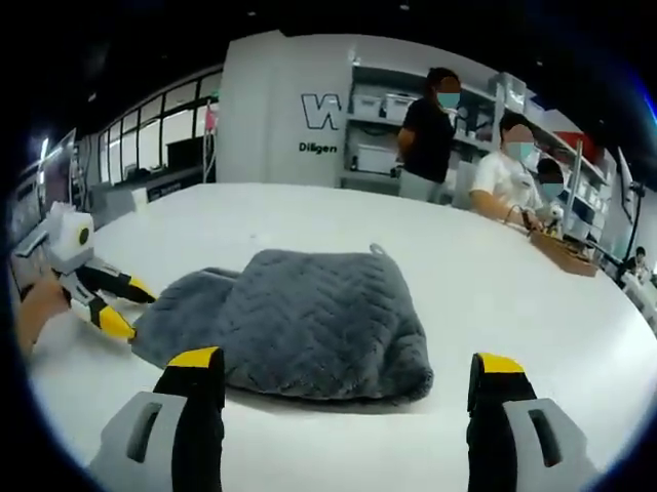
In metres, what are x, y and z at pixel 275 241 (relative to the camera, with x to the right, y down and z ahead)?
(-0.129, -0.029, 0.418)

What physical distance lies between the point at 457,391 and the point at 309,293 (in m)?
0.182

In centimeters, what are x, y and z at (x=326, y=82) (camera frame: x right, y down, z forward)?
(-16.2, -207.4, 197.4)

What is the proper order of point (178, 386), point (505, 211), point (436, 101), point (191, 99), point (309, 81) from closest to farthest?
point (178, 386), point (505, 211), point (436, 101), point (309, 81), point (191, 99)

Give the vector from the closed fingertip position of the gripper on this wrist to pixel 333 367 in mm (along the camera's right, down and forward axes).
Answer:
(-17, 29, 22)

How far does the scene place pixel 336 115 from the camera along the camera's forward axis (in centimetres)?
217.4

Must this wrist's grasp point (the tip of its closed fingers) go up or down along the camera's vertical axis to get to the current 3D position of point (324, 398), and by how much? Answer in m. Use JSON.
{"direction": "down", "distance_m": 0.056}

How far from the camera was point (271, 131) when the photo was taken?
2.240m

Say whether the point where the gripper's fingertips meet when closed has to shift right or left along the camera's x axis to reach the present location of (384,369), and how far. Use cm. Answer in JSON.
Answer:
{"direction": "right", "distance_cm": 2.4}

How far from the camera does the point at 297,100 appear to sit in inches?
82.31

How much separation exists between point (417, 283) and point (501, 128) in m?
1.215

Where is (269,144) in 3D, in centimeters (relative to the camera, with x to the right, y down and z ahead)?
(-87.1, -138.0, 231.3)

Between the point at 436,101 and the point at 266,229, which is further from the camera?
the point at 436,101

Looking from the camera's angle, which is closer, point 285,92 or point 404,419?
point 404,419

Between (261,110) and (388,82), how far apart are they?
1521 mm

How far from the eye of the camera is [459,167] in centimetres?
125.6

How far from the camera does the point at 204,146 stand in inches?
81.73

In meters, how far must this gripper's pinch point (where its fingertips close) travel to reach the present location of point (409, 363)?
0.059

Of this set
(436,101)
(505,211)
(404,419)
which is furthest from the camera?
(436,101)

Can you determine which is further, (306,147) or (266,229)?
(306,147)

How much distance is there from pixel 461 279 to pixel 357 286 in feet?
0.810

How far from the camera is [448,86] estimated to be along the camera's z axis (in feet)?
3.140

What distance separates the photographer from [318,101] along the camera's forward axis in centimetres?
210.5

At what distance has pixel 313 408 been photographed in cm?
15.0

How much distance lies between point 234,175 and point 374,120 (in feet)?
6.064

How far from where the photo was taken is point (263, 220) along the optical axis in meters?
0.516

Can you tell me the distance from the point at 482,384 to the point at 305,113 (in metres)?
2.800
